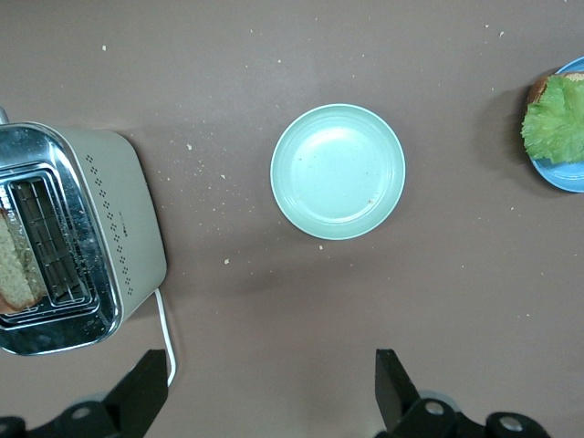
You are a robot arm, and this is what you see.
| lateral and vertical TCP move to the blue plate seen at (338, 175) (inches; use signs: + is right and up) | +3.0, +4.0 |
| forward gap from the jaw tips along the gripper's pointing direction to the toaster seen at (82, 239) (inches) | 8.0 |
| fingertip approach distance the blue plate seen at (338, 175) (inches) | 15.1 |
| lateral move to align with the toaster seen at (82, 239) (inches; positive means right) | -8.3 |
| the toaster seen at (82, 239) vertical alignment error from the tool axis, hand camera (inches; count up as positive) | +1.1 |
